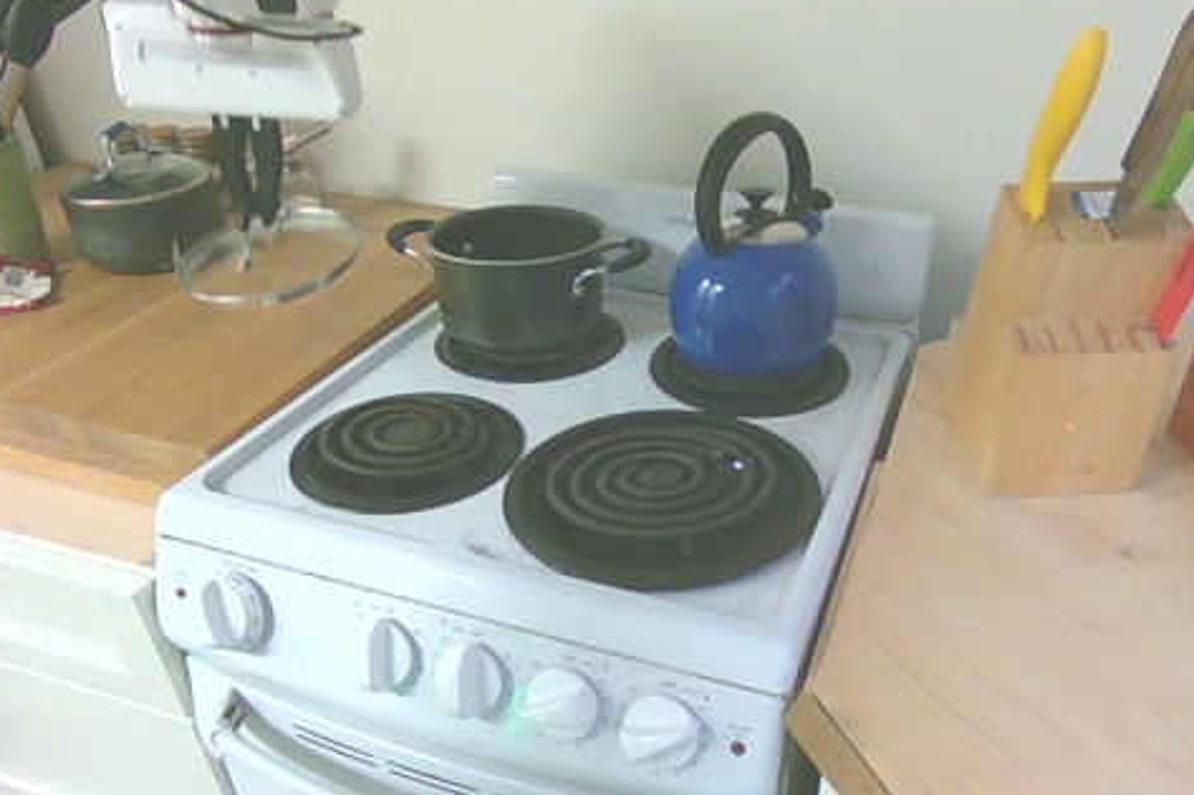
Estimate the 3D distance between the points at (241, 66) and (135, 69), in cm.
9.2
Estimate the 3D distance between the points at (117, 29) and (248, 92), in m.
0.110
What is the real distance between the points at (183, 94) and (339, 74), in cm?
14.0
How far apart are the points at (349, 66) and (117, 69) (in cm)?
19.3
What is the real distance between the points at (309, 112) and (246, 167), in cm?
8.6
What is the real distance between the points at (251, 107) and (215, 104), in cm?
3.0
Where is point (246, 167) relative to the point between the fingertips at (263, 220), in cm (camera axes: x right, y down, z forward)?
-0.1, -3.7, -3.5
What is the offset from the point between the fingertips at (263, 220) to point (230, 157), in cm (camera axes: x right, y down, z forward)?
-1.2, -4.4, -3.9
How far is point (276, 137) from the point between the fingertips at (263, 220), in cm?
7.7
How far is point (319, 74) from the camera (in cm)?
78.1
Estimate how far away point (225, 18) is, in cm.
75.9
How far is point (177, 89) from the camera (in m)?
0.802
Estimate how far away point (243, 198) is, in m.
0.853
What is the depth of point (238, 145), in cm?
82.8
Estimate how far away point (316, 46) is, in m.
0.765
